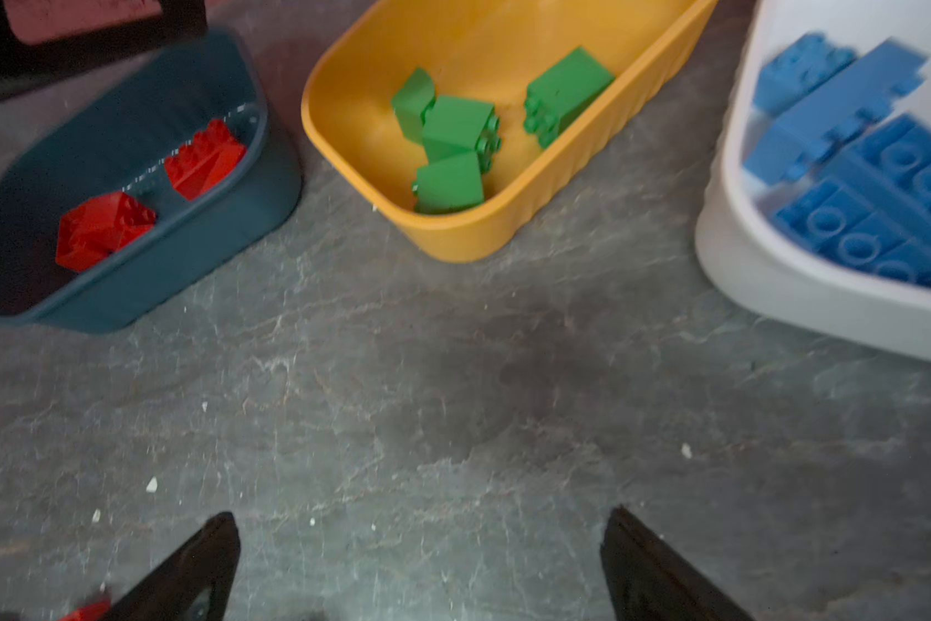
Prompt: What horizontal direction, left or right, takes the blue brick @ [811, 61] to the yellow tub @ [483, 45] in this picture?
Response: left

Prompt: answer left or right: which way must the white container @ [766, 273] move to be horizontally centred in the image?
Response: left

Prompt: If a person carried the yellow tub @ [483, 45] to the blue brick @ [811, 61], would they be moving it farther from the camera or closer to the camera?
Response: closer

